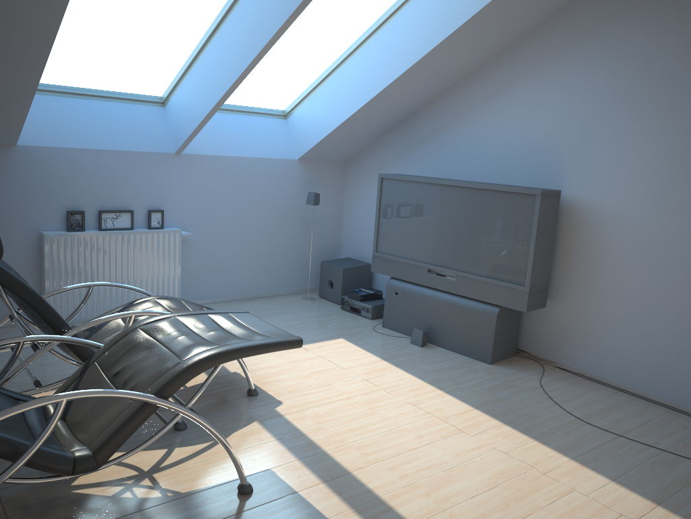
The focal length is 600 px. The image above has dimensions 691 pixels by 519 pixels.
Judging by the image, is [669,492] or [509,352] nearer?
[669,492]

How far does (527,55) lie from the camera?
4980 mm

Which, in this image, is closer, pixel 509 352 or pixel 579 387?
pixel 579 387

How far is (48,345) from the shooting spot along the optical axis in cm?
312

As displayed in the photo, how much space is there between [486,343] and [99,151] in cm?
369

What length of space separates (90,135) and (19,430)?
3.37m

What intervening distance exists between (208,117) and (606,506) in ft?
13.4

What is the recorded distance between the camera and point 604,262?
4563 mm

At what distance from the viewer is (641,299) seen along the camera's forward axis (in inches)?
172

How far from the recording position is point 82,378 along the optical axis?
2911mm

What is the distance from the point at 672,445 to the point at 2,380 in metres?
3.84

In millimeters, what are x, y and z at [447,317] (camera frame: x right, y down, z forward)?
(879, 505, 5179)

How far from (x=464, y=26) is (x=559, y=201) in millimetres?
1555

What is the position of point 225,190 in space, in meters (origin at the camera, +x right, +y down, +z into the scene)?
(-1.21, -0.69, 6.03)

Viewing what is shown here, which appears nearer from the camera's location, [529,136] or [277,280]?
[529,136]

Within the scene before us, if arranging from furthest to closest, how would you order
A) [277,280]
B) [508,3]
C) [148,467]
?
[277,280] > [508,3] > [148,467]

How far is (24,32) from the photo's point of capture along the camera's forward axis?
141 inches

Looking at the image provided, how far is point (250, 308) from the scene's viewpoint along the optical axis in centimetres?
607

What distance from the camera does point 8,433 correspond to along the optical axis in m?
2.26

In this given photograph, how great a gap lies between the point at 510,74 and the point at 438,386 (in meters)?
2.71

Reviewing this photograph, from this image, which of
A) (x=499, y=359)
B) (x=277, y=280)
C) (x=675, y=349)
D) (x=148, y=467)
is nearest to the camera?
(x=148, y=467)

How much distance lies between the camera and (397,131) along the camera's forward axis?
6.24 metres

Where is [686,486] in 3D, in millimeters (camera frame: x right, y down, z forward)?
(1822, 1213, 3197)
